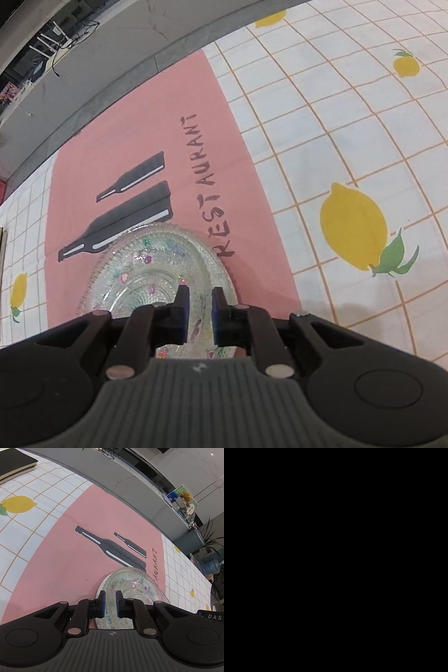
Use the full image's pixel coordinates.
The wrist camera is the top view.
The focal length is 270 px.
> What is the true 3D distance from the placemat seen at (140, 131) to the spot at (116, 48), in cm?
110.1 cm
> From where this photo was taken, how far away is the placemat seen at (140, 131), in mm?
309 mm
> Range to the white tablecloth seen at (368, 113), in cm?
20.1 cm
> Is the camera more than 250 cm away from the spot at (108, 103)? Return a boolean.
false
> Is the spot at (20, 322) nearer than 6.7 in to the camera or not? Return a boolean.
false
